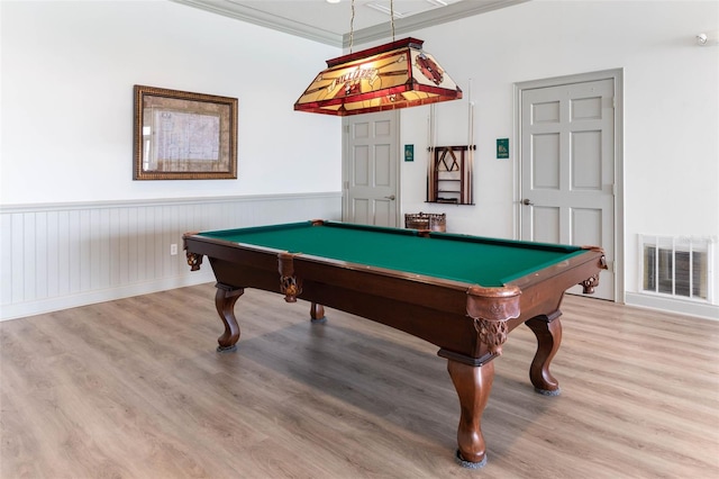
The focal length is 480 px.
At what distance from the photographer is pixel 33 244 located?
13.4ft

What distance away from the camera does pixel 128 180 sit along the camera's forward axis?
463 cm

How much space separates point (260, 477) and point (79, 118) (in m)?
3.76

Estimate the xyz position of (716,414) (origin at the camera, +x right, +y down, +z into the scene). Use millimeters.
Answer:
(1721, 843, 2322)

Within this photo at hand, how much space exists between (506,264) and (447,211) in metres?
3.37

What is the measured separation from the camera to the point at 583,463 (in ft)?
6.31

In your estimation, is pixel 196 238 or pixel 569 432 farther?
pixel 196 238

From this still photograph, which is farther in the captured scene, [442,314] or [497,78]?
[497,78]

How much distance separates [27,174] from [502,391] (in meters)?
4.04

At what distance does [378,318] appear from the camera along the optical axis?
7.32 feet

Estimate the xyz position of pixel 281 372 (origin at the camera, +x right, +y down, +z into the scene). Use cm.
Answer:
(-46, 79, 286)

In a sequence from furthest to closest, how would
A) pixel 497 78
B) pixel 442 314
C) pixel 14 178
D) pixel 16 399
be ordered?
pixel 497 78, pixel 14 178, pixel 16 399, pixel 442 314

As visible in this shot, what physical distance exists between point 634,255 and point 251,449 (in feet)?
12.3

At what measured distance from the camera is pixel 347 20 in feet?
18.7

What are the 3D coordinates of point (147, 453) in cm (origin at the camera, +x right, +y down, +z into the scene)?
(-89, 90, 202)

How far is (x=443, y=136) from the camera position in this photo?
18.2 feet

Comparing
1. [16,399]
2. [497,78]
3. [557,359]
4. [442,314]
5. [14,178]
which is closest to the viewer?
[442,314]

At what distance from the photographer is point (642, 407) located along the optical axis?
7.88 ft

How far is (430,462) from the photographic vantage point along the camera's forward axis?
1.95 metres

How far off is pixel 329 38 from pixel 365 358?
4620 millimetres

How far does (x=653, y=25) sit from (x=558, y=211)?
68.7 inches

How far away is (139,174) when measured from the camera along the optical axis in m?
4.64

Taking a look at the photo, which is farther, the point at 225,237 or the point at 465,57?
the point at 465,57
